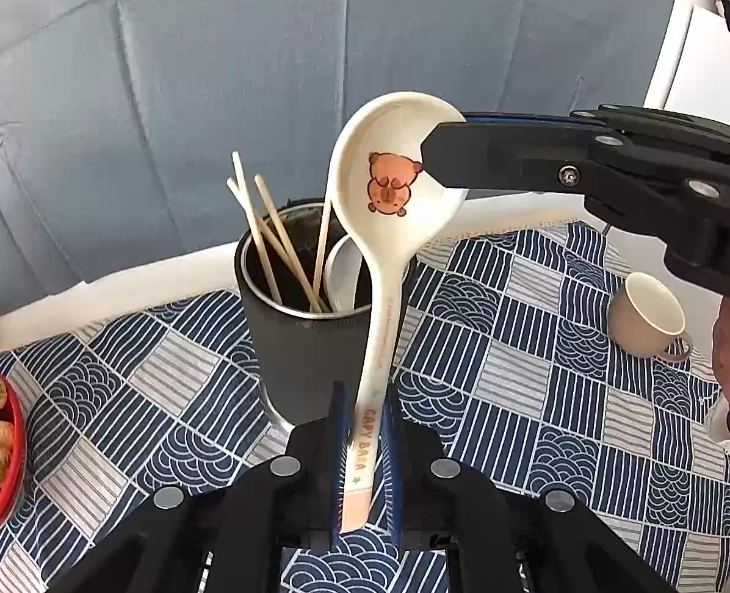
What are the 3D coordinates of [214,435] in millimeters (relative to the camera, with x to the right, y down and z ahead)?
(-130, 119, 290)

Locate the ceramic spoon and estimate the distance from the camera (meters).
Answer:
(393, 191), 0.103 meters

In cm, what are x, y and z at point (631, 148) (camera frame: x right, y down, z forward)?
(6.2, -3.4, 6.6)

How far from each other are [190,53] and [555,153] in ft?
1.068

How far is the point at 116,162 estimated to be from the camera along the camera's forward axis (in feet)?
0.983

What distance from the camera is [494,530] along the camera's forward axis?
5.8cm

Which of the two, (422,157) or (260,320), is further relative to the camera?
(260,320)

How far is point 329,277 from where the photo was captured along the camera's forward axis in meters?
0.258

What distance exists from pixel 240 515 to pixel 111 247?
0.423 metres

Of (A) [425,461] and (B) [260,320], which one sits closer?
(A) [425,461]

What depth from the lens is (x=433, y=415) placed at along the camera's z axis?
32.3 cm

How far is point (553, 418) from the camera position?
1.062ft

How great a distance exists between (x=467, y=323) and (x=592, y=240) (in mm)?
302

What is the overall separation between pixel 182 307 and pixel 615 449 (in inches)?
19.02

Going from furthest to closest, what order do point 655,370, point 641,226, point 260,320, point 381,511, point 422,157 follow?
1. point 655,370
2. point 381,511
3. point 260,320
4. point 422,157
5. point 641,226

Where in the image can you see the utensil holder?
[301, 350]

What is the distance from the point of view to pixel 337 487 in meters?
0.075

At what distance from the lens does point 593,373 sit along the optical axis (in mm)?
361

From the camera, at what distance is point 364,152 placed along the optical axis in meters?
0.096
